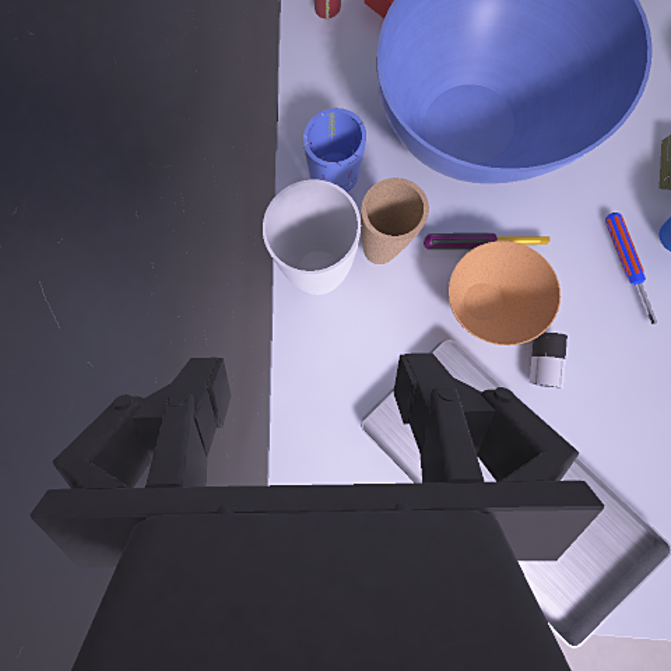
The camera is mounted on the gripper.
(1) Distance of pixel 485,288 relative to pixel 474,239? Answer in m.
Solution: about 0.051 metres
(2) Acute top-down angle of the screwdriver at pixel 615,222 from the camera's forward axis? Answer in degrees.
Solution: about 16 deg
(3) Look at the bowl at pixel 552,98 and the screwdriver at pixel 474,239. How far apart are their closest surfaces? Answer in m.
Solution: about 0.046 metres
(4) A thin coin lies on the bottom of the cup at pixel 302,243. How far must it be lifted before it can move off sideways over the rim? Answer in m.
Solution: about 0.110 metres
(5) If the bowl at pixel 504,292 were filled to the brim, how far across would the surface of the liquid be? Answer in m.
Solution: about 0.094 metres
